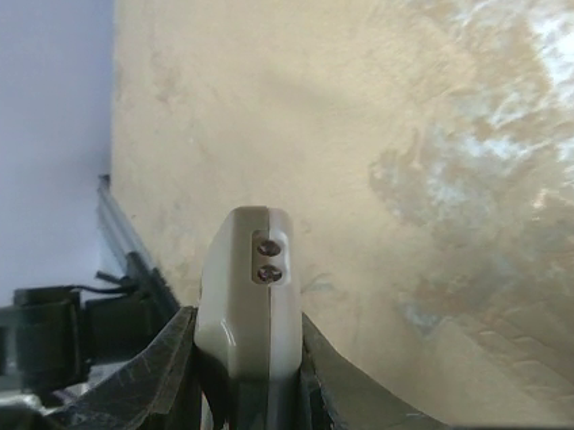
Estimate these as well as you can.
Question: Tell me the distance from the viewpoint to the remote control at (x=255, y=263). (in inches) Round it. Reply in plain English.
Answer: The remote control at (x=255, y=263) appears at a camera distance of 5 in.

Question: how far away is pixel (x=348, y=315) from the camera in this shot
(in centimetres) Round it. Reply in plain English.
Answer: Pixel (x=348, y=315) appears at a camera distance of 24 cm.

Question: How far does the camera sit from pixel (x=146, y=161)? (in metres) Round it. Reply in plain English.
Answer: Relative to the camera, pixel (x=146, y=161) sits at a depth of 0.53 m.

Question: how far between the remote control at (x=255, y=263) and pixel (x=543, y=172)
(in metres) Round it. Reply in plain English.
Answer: A string stretched from the remote control at (x=255, y=263) to pixel (x=543, y=172) would measure 0.09 m.

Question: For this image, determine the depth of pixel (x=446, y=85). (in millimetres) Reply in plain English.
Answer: The depth of pixel (x=446, y=85) is 188 mm.

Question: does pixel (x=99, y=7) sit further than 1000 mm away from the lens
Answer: Nope

